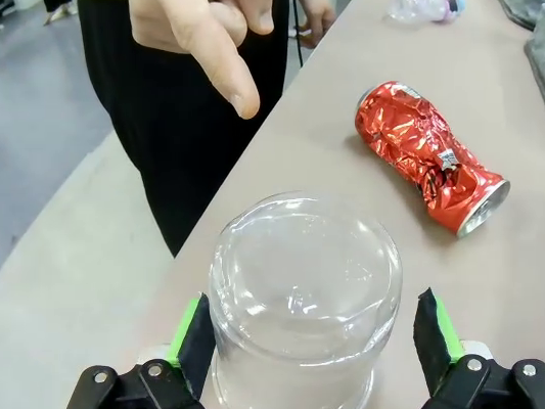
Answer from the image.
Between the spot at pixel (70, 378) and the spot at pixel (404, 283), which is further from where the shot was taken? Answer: spot at pixel (70, 378)
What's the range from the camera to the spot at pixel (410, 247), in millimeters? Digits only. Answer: 232
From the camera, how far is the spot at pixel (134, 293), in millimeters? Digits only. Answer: 1220
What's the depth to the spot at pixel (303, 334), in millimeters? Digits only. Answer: 106
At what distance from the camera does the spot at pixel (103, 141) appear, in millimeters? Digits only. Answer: 1721
